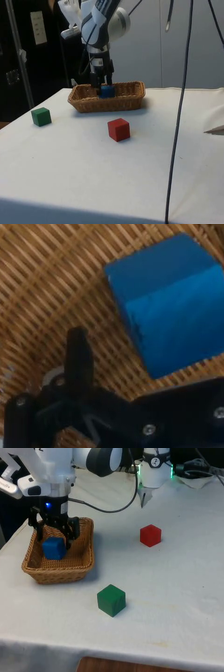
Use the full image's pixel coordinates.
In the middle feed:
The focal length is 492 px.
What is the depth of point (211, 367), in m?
0.331
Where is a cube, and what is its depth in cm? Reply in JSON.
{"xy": [173, 316], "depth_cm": 23.8}
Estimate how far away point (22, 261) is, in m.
0.272
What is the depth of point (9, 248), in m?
0.267
